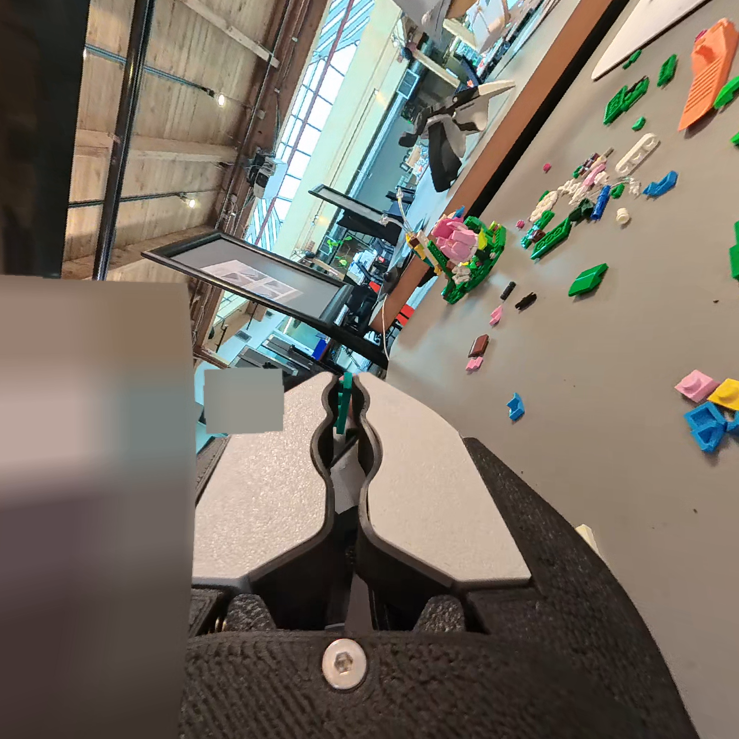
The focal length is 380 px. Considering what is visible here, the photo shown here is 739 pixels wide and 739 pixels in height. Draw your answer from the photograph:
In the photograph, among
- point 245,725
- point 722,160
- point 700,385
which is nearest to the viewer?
point 245,725

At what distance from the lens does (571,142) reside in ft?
1.308

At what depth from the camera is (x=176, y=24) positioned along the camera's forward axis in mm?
3726

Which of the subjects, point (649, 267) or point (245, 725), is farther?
point (649, 267)

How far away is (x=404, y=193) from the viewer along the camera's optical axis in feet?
15.760

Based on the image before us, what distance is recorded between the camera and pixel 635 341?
169mm

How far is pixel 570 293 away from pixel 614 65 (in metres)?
0.317

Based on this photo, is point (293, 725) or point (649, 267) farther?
point (649, 267)

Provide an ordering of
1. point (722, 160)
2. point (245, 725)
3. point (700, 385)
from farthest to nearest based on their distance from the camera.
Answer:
point (722, 160) > point (700, 385) > point (245, 725)

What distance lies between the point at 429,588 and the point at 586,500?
10.7 centimetres

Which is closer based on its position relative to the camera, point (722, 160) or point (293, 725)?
point (293, 725)

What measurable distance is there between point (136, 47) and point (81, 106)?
2.175 ft

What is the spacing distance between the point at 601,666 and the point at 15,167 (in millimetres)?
2879

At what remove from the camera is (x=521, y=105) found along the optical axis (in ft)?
1.787

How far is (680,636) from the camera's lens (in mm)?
95

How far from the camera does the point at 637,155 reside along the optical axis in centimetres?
25.3

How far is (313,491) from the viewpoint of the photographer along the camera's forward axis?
0.250 ft

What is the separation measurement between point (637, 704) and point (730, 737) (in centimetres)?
6.1

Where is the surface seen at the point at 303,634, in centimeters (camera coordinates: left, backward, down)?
(0.9, -4.9, 3.7)

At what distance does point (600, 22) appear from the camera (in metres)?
0.521

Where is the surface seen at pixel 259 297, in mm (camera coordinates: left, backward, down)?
(176, -601, -107)

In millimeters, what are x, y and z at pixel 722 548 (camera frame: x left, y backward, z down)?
(-90, -100, 47)

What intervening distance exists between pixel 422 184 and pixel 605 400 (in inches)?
68.04
